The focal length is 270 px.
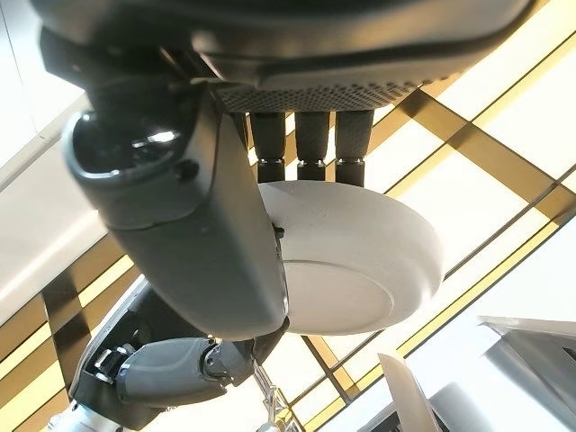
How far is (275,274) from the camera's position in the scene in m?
0.079

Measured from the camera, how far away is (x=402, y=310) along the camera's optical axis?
0.148 meters

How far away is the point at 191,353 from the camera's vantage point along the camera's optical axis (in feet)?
0.640

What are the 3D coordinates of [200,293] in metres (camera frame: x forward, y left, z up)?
(0.066, 0.021, -0.017)

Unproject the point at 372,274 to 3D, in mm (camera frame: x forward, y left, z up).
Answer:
(124, -39, -22)

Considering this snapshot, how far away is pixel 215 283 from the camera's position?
0.065 meters

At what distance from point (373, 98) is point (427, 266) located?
0.276 feet

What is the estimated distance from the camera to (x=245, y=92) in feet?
0.238

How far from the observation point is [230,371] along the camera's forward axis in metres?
0.176

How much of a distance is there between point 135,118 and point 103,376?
0.255 metres

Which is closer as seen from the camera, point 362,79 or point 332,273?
point 362,79

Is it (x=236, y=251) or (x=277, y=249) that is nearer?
(x=236, y=251)

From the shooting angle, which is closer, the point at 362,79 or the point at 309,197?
the point at 362,79

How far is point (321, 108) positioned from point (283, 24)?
0.050 meters

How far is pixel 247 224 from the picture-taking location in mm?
62

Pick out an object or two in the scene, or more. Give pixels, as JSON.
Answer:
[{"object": "plate", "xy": [360, 261]}]

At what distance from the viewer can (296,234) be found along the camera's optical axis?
0.111 m

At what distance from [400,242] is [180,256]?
9.2 centimetres
